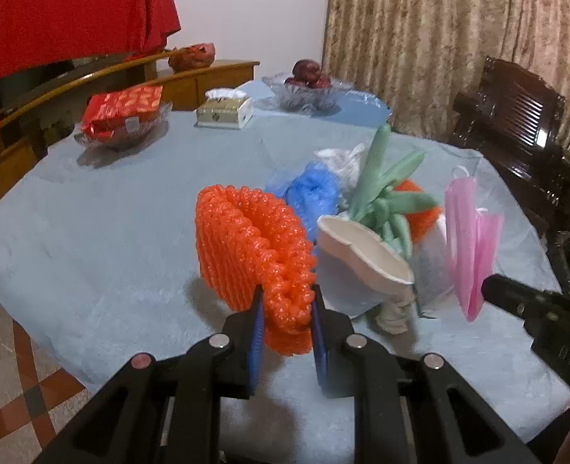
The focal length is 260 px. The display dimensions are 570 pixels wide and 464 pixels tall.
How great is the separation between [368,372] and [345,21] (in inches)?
107.41

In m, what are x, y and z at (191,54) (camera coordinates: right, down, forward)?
(-0.491, -0.925, 1.035)

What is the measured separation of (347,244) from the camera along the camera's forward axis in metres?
0.19

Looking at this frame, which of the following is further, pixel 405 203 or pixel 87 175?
pixel 87 175

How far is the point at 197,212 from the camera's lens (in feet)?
0.48

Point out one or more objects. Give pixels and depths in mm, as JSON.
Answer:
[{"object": "blue bag", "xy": [315, 195], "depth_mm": 268}, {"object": "tissue box", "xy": [223, 112], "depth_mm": 529}, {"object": "table", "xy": [90, 245], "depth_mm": 273}, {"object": "fruit bowl", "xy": [306, 91], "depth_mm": 592}]

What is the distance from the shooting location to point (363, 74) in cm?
199.3

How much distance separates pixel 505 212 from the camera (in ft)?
1.12

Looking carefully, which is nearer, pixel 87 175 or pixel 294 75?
pixel 87 175

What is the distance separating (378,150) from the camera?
26.5 cm

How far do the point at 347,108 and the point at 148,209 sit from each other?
677mm

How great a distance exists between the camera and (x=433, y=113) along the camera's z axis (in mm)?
1781

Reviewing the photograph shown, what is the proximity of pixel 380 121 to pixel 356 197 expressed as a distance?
1.768 feet

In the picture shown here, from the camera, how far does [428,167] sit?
44.1cm

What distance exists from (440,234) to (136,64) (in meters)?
1.21

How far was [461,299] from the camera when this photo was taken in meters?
0.14

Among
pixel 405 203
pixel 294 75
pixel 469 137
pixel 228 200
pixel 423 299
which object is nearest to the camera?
pixel 228 200

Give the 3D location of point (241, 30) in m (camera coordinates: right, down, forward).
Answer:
(-0.328, -1.492, 1.447)
